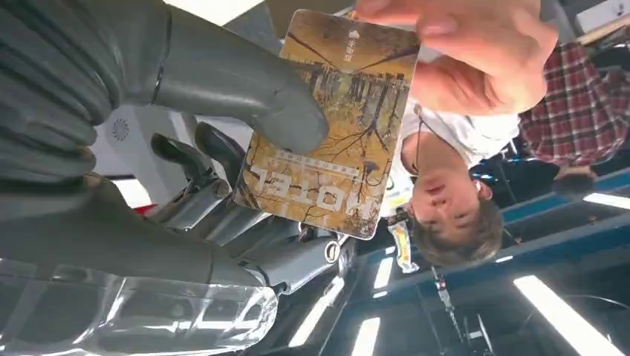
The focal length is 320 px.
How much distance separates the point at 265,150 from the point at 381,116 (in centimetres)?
4.6

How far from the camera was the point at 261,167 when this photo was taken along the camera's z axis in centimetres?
12.4

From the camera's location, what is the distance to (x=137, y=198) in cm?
314.4

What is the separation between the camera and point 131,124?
1.335 meters

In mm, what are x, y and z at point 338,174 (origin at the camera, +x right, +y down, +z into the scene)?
(8, -2, 119)

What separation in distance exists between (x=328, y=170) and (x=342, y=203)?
13 mm

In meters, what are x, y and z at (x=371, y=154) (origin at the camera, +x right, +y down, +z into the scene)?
(0.020, -0.010, 0.118)

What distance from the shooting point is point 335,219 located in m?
0.119

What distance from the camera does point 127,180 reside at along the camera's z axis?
317.0 cm

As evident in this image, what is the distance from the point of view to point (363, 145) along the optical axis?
11.8 centimetres

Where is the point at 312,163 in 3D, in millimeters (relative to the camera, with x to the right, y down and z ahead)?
(-1, -6, 120)

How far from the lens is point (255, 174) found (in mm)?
124

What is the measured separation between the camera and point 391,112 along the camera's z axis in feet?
0.387

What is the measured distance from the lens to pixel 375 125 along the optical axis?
0.118 metres
